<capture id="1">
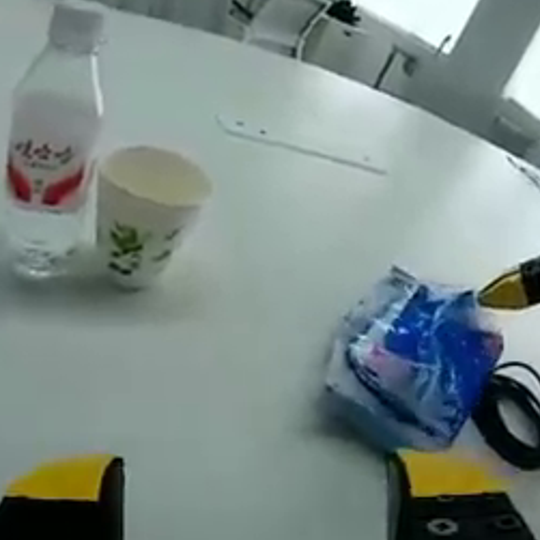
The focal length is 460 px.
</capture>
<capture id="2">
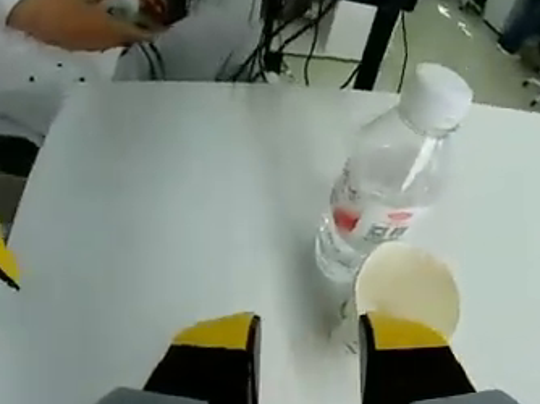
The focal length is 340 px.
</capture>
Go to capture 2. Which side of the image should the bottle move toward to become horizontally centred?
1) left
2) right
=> 1)
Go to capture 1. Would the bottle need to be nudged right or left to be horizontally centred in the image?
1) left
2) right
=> 2)
